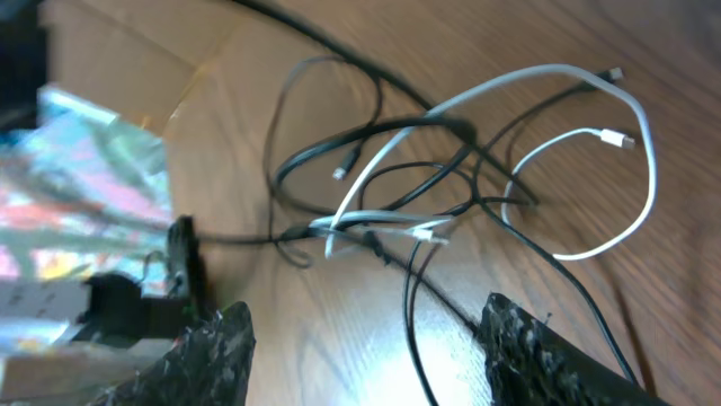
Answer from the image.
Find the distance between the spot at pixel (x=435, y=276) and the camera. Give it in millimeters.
approx. 346 mm
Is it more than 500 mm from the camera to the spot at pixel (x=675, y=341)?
nope
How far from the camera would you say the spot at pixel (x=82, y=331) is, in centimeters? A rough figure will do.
approx. 44 cm
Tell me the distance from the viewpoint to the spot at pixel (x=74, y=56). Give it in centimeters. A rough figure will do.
approx. 76 cm
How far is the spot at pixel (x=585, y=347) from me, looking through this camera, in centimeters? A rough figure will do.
approx. 26 cm
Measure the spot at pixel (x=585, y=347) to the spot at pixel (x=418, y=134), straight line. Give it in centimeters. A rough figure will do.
approx. 25 cm
